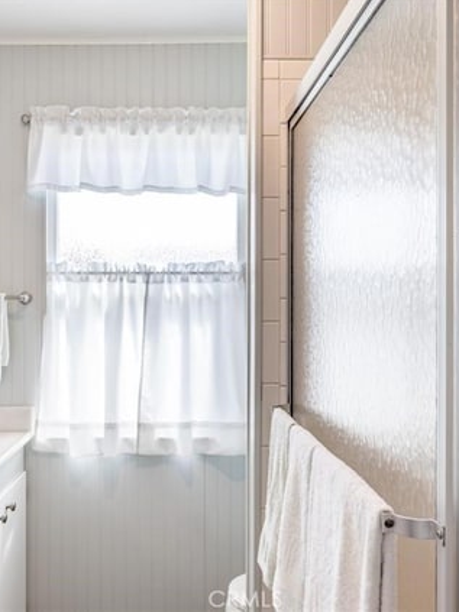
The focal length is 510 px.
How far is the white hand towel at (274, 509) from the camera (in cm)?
109.8
